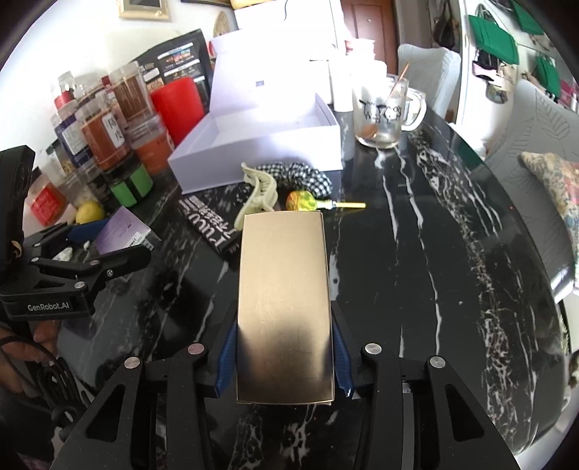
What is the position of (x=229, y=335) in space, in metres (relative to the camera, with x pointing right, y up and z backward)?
(-0.024, -0.038, -0.089)

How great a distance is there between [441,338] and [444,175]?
0.221 metres

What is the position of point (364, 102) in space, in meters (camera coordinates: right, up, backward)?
(0.107, 0.191, -0.238)

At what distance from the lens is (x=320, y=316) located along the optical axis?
9.8 cm

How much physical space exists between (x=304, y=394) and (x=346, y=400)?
0.168 feet

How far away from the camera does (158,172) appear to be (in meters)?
0.338

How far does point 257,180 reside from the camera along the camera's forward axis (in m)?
0.206

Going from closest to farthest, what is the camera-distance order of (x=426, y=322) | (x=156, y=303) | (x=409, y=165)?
1. (x=426, y=322)
2. (x=156, y=303)
3. (x=409, y=165)

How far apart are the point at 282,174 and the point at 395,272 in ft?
0.496

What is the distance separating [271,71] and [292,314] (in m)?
0.493

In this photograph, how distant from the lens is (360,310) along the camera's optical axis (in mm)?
150

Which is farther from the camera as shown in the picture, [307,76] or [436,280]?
[307,76]

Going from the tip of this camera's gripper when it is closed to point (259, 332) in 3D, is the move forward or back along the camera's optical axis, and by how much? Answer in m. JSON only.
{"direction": "back", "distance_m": 0.032}

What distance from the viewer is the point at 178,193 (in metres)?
0.297

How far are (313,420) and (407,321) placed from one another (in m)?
0.094

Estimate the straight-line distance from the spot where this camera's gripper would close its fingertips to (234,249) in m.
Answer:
0.087

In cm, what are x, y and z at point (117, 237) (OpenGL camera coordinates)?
(-14.6, 0.8, -15.5)

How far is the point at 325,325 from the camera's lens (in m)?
0.097

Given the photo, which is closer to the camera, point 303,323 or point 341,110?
point 303,323

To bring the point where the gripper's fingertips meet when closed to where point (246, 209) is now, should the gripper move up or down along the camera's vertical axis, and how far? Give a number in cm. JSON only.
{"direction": "up", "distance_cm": 6.8}

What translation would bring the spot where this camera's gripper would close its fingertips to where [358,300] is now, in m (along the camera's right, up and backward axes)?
(0.053, -0.003, -0.027)

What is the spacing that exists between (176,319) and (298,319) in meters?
0.125

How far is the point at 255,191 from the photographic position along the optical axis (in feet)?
0.636

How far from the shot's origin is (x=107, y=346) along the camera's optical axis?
0.513 feet

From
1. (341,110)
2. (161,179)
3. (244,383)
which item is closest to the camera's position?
(244,383)

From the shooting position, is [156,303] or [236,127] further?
[236,127]

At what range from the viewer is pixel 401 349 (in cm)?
12.5
